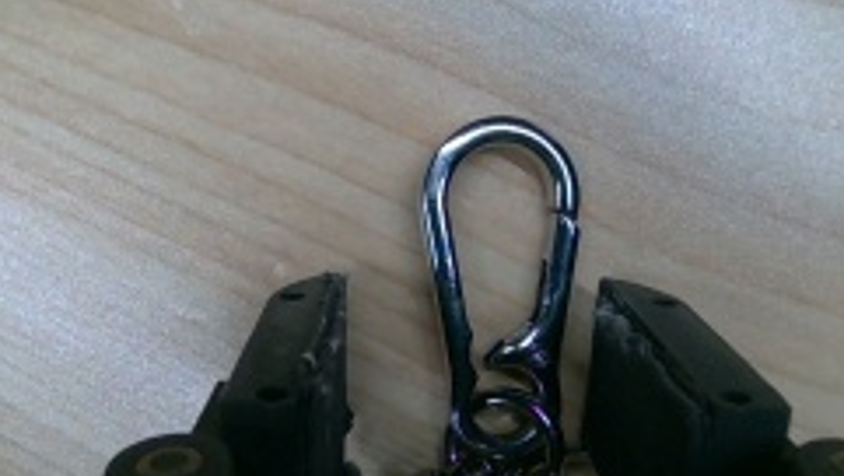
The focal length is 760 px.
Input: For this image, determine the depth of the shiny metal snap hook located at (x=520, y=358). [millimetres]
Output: The shiny metal snap hook located at (x=520, y=358) sits about 108 mm away.
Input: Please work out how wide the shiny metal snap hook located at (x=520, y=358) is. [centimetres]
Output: It's about 1.9 cm across.
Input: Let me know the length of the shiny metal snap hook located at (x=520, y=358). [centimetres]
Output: Looks like 4.7 cm.
